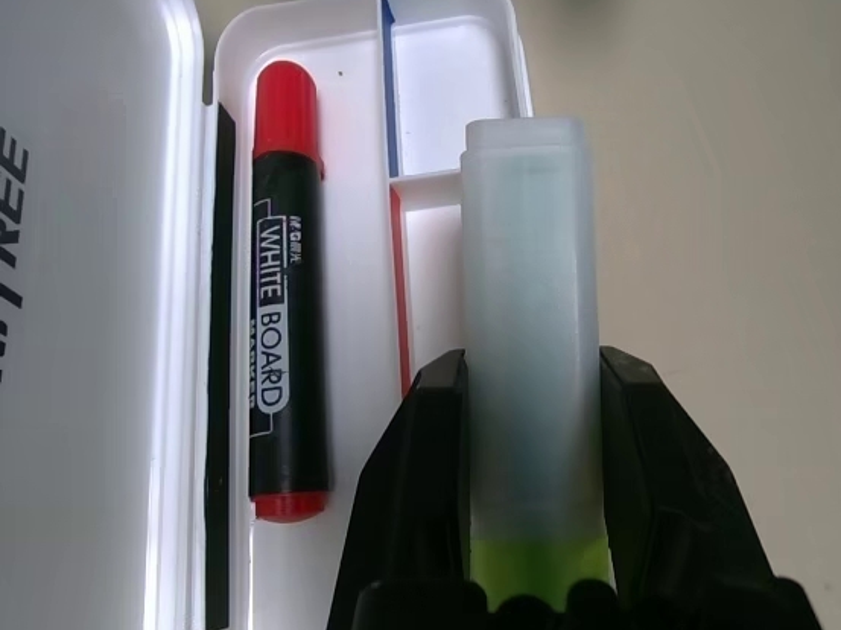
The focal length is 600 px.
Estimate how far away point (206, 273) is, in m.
0.153
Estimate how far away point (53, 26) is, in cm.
12.4
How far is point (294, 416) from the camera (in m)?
0.140
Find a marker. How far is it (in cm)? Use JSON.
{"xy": [289, 451], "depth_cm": 13.7}
